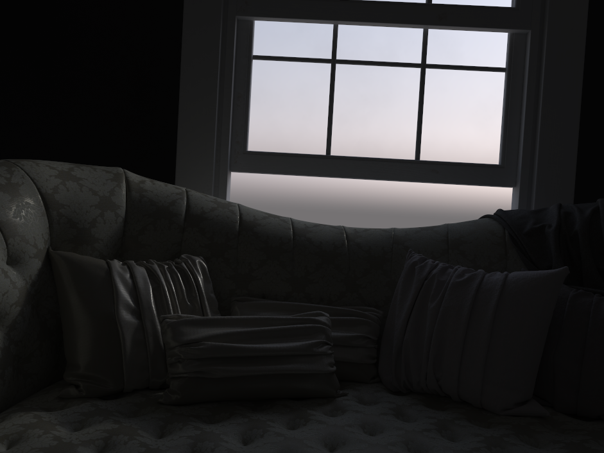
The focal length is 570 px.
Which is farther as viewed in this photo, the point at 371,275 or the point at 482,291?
the point at 371,275

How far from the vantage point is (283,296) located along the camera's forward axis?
2061 millimetres

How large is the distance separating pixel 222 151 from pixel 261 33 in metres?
0.61

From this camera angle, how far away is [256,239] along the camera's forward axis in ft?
6.97

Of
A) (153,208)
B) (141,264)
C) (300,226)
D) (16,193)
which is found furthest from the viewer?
(300,226)

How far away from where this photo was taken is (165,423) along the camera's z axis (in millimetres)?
1444

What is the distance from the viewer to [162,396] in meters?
1.57

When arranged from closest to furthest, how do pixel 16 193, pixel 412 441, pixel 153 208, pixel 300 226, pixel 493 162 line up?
pixel 412 441 → pixel 16 193 → pixel 153 208 → pixel 300 226 → pixel 493 162

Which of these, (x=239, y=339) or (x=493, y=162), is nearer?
(x=239, y=339)

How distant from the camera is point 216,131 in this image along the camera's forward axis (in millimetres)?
2674

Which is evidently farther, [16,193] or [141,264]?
[141,264]

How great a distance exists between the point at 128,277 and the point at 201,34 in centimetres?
136

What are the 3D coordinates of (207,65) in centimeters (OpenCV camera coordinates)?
(-44, -75, 265)

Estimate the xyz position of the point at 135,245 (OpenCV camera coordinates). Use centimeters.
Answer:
(-59, 7, 204)

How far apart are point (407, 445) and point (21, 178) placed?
139cm

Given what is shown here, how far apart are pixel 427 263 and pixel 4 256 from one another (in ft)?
4.31

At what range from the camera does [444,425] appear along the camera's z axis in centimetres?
153

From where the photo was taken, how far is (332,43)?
8.96 feet

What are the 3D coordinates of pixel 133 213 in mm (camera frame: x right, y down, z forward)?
(-606, -47, 2049)

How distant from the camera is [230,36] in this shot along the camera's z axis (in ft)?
8.76

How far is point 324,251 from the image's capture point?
213 cm

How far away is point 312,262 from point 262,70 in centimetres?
112

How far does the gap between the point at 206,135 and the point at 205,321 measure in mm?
1221
